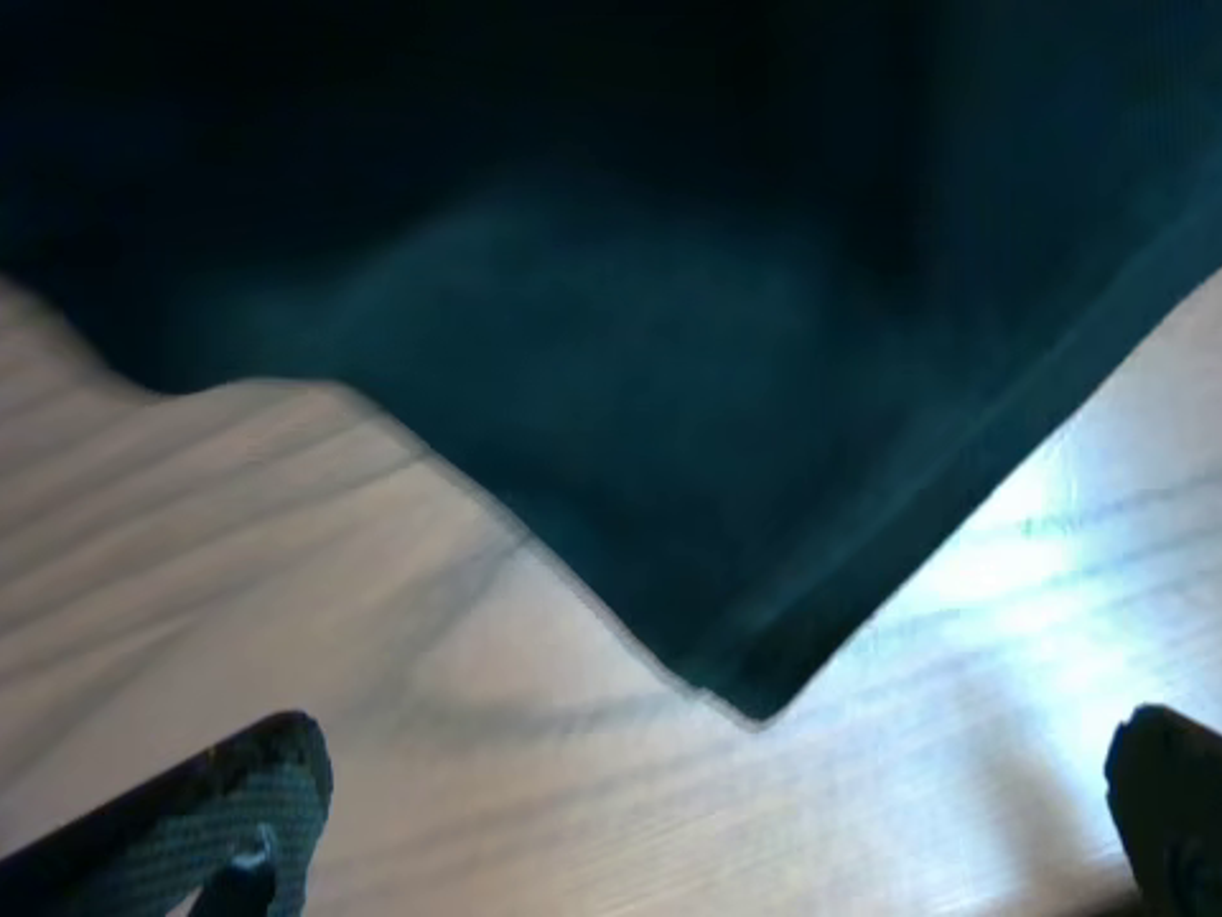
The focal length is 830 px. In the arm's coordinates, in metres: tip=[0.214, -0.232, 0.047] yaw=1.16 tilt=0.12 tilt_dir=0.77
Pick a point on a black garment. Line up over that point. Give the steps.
Black garment: at (729, 253)
Spot straight below the gripper: (682, 495)
Offset right in the image ≈ 0.008 m
Offset up in the image ≈ 0.043 m
Image right, in the arm's axes = (cos(yaw), sin(yaw)) = (cos(1.16), sin(1.16)) = (0.399, 0.917)
Image up, in the arm's axes = (-sin(yaw), cos(yaw)) = (-0.917, 0.399)
Move = offset right × image right + offset up × image up = 0.008 × (0.399, 0.917) + 0.043 × (-0.917, 0.399) = (-0.036, 0.024) m
New position = tip + move = (0.214, -0.232) + (-0.036, 0.024) = (0.178, -0.208) m
Length of the move = √((-0.036)² + 0.024²) = 0.043 m
Lined up before the move (within 0.02 m)? 0.043 ≥ 0.02, so no
